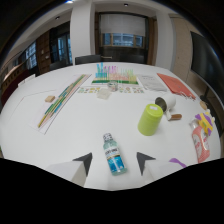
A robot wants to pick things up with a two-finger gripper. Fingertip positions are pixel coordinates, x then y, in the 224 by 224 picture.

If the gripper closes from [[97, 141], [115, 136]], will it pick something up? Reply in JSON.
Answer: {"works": false, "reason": "off_balance"}

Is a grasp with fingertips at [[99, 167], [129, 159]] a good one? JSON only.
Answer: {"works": true}

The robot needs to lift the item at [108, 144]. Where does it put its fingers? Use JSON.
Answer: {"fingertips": [[101, 157], [122, 151]]}

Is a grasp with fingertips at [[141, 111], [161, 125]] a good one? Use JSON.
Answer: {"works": true}

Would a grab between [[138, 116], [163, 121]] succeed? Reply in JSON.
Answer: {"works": true}

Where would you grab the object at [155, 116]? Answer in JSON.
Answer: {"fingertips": [[139, 112], [163, 123]]}

